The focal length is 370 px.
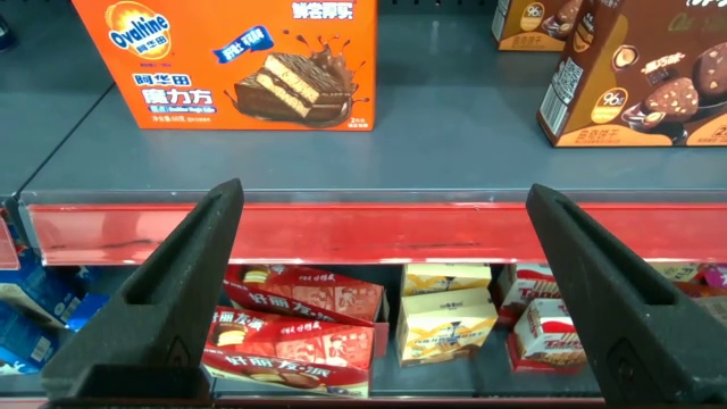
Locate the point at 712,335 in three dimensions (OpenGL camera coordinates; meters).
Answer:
(0.065, -0.024, -0.068)

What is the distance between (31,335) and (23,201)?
454 mm

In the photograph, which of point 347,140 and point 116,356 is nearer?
point 116,356

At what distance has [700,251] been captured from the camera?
24.1cm

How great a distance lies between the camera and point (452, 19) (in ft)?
1.44

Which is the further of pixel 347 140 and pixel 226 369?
pixel 226 369

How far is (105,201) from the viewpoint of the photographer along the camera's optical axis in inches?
9.93

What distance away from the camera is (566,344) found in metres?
0.50

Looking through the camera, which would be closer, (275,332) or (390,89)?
(390,89)

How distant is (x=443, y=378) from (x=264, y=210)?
0.46 metres

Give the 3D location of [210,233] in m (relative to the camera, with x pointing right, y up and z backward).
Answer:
(-0.038, -0.008, -0.093)

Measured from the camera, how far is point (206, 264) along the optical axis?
90 mm

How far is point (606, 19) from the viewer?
0.21m

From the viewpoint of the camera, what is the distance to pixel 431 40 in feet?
1.33

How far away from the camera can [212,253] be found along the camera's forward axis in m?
0.09

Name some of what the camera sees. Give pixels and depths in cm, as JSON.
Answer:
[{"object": "orange box", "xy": [245, 63], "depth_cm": 26.5}]

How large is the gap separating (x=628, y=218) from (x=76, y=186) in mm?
372

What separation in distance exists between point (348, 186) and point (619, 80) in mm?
182
